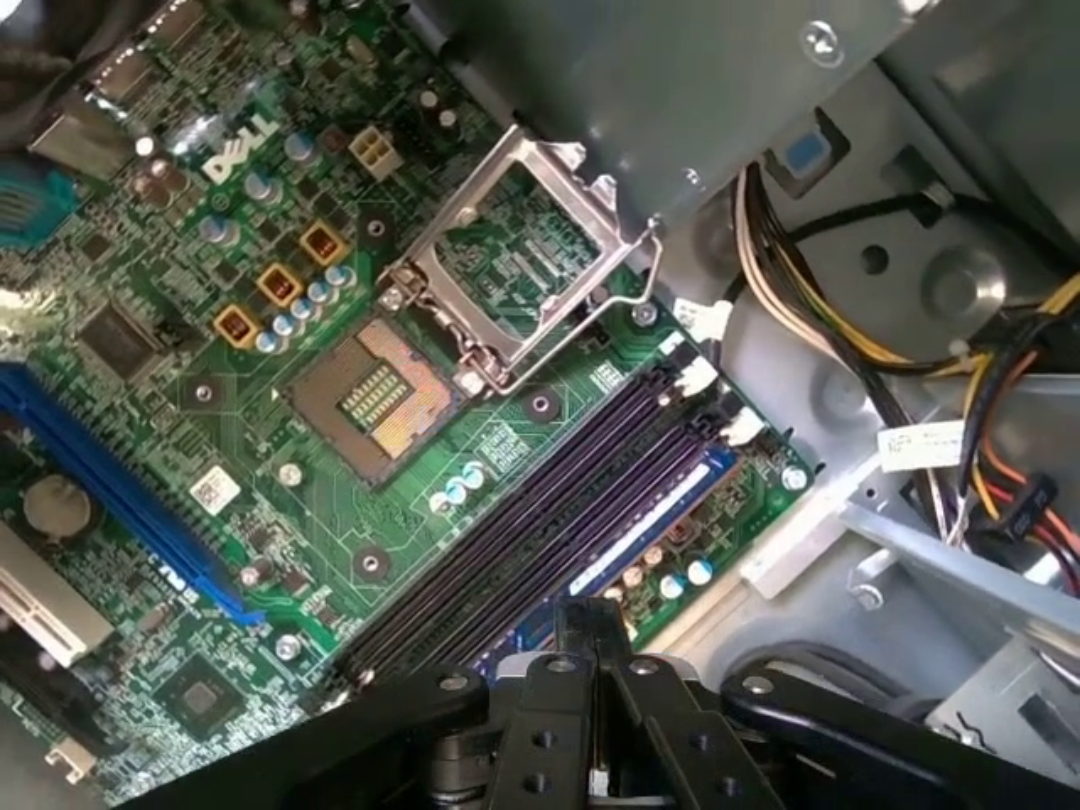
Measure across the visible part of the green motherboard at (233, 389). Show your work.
True size ≈ 15.6 cm
Edges: (64, 223), (421, 575)
Size in the image = √((421 − 64)² + (575 − 223)²) = 501 px
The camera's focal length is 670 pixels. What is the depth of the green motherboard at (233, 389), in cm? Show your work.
Depth = focal length × true size / size in the image = 670 × 15.6 / 501 = 20.9 cm
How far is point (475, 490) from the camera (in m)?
0.21
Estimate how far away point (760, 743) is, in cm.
10.1
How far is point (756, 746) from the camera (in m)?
0.10
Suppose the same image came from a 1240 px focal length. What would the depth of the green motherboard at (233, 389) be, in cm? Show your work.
Depth = focal length × true size / size in the image = 1240 × 15.6 / 501 = 38.6 cm
